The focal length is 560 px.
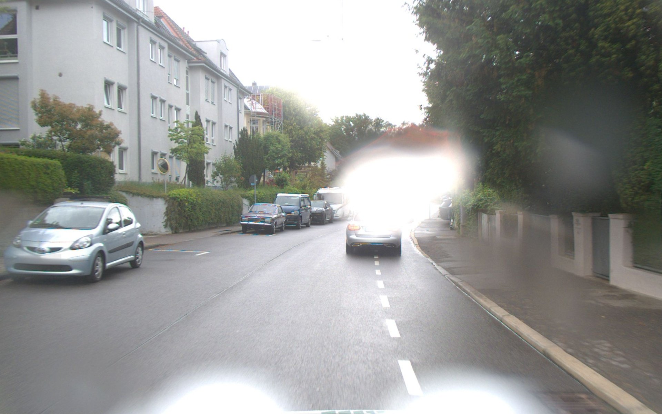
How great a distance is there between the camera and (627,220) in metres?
9.64

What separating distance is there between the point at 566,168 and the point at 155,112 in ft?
77.2

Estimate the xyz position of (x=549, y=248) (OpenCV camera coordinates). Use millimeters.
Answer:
(5351, 1082, 13970)

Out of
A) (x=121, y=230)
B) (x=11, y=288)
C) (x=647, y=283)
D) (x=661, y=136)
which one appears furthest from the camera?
(x=121, y=230)

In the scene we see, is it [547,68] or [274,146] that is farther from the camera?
[274,146]

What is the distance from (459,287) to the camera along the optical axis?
11.0 metres

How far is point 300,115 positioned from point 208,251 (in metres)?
47.4

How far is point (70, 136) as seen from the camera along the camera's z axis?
1983 centimetres

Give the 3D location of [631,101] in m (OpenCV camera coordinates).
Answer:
(4.85, -1.60, 9.13)

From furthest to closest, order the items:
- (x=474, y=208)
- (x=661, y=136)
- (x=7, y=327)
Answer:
(x=474, y=208), (x=661, y=136), (x=7, y=327)

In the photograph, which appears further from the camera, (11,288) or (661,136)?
(11,288)

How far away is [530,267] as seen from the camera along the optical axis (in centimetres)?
1357

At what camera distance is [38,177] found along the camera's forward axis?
14907 mm

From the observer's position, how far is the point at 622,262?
9.76 meters

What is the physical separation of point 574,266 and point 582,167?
6.88 ft

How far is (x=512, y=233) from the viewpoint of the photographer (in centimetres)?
1745

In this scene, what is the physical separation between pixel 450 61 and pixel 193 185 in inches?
942

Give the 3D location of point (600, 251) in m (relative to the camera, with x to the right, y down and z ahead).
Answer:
(5.22, 0.90, 10.99)

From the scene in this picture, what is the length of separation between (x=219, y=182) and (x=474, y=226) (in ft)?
75.9

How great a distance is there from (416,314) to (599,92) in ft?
14.3

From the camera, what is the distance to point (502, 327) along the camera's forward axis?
7.43 metres

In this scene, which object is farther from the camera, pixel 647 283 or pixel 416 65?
pixel 416 65

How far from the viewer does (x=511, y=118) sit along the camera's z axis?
34.1 ft
